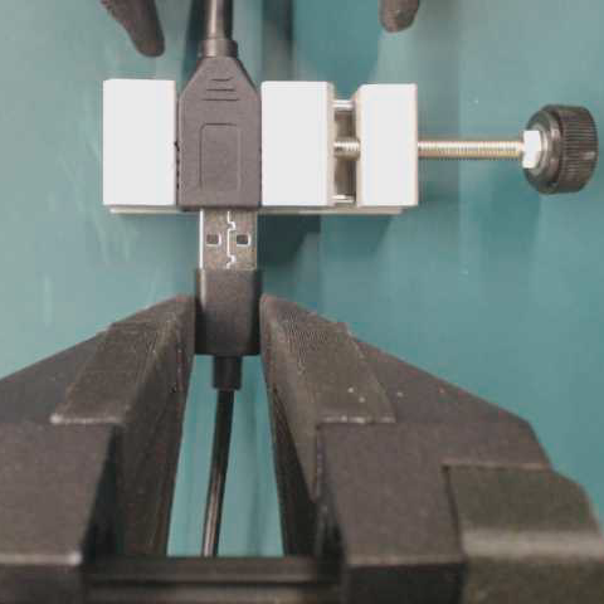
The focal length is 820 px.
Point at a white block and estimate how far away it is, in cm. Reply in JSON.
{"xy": [140, 120], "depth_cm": 15.6}
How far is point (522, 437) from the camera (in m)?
0.082
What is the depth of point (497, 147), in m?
0.170
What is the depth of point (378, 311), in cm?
18.6
